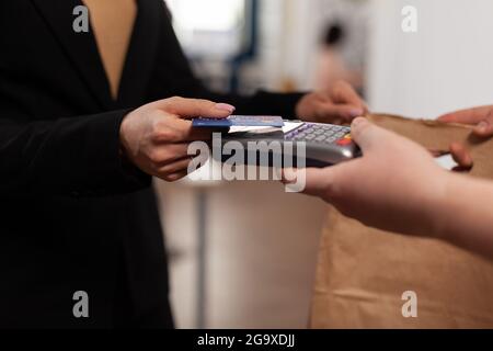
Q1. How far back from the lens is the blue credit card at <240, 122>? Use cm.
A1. 77.4

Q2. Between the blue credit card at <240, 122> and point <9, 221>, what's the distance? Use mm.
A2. 297

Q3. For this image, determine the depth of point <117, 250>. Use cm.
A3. 98.2

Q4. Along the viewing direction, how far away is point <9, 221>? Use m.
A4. 0.921

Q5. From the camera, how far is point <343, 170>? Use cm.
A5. 73.1

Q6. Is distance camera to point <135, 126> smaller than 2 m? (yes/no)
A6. yes

